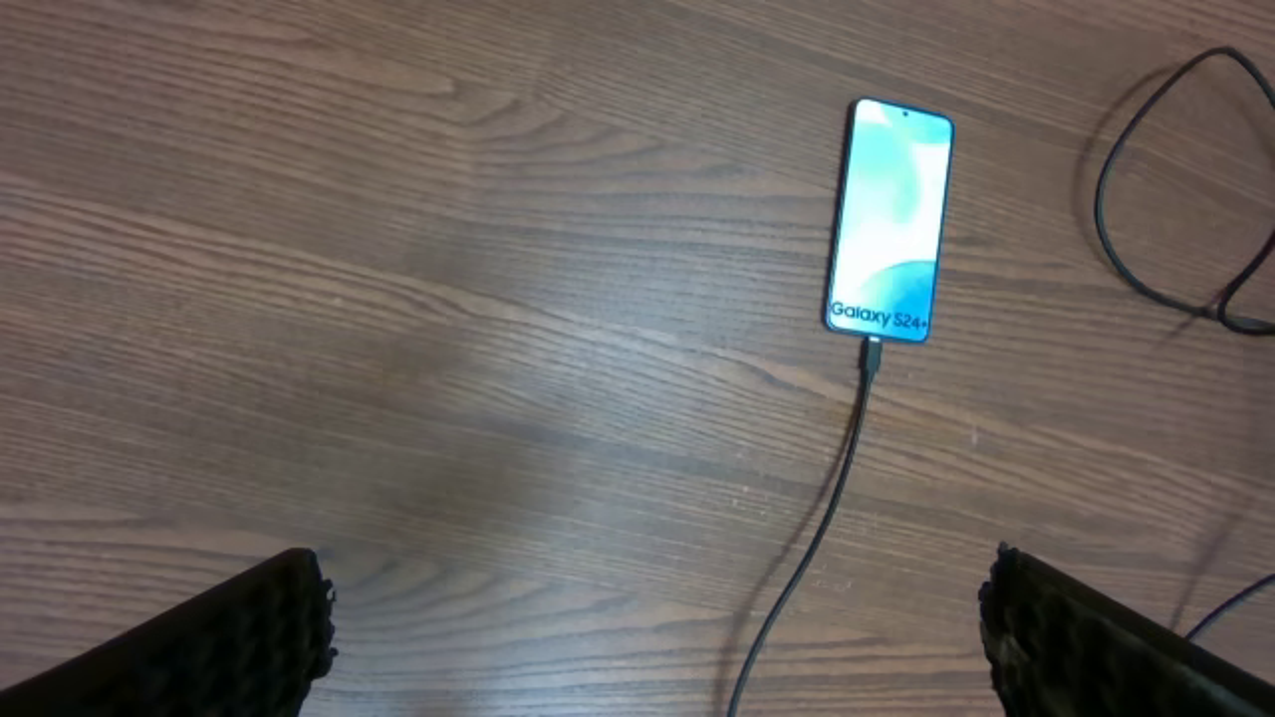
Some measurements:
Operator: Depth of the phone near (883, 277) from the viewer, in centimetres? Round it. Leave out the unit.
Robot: 43
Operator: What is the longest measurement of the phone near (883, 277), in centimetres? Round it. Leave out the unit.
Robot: 16
